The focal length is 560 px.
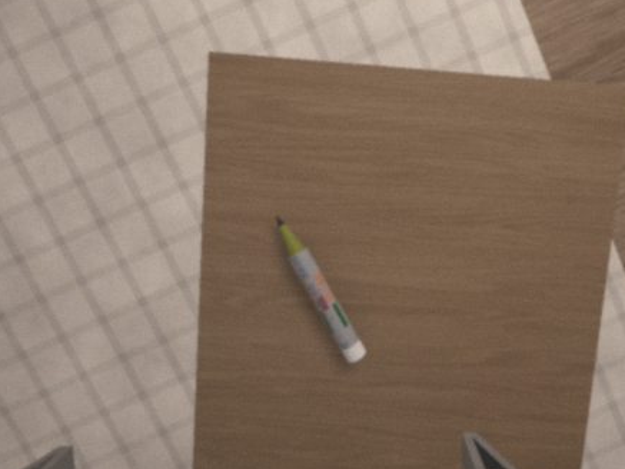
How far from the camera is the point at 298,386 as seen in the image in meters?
0.41

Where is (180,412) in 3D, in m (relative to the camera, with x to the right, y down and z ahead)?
(-0.093, 0.127, 0.415)

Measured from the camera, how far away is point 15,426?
0.42 meters

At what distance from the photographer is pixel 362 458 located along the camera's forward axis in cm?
41.5

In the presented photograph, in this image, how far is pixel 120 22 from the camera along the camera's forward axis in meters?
0.37

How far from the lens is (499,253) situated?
384 millimetres

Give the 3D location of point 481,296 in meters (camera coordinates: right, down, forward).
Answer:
(0.121, 0.044, 0.390)

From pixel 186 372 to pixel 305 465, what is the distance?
0.11m

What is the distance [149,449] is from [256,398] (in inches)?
3.41

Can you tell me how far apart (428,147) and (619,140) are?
0.440ft

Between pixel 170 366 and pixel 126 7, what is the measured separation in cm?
24.5

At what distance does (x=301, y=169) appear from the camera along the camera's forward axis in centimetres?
38.0

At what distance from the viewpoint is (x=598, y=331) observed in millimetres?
391

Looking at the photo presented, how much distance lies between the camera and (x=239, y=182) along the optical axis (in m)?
0.38

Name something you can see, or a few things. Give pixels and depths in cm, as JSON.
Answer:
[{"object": "marker", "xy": [322, 295], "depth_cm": 38.0}]
